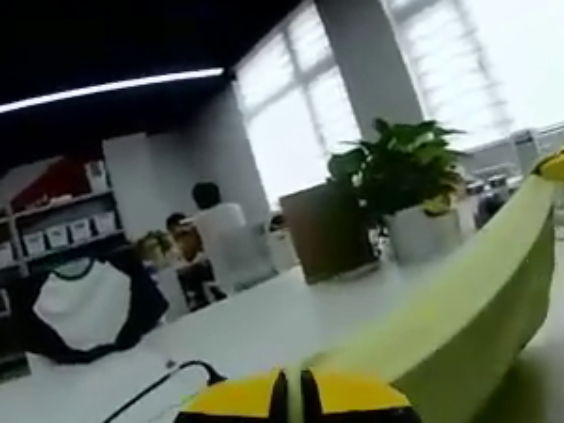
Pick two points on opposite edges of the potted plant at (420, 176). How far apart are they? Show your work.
Physical size ≈ 29.1 cm
Edge pixels: (367, 219), (454, 150)
Apparent size = sqrt((454 - 367)^2 + (219 - 150)^2) = 111 px
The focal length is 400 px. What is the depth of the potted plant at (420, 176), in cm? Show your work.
Distance from the camera = focal length * physical size / apparent size = 400 * 29.1 / 111 = 104.9 cm
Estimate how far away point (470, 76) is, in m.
2.377
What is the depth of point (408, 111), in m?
2.786
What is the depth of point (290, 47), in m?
3.708
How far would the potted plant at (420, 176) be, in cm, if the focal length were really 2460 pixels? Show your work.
Distance from the camera = focal length * physical size / apparent size = 2460 * 29.1 / 111 = 644.9 cm
